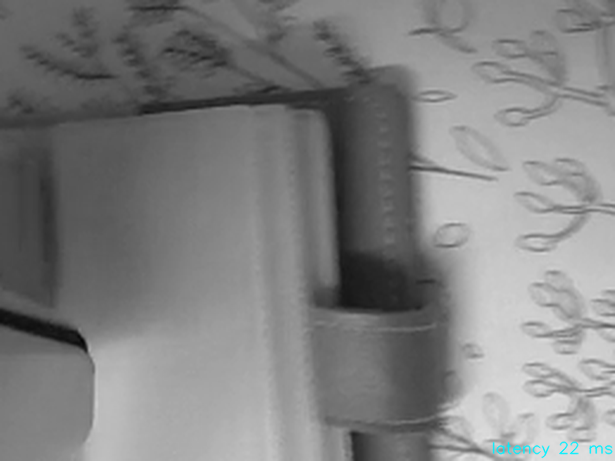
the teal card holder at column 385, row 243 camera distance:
0.176m
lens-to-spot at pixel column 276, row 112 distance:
0.169m
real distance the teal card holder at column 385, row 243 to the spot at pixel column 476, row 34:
0.043m
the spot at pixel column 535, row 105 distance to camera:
0.166m
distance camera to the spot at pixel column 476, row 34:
0.169m
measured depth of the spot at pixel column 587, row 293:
0.166m
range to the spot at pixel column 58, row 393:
0.157m
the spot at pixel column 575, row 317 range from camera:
0.168m
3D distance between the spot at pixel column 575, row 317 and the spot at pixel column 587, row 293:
0.005m
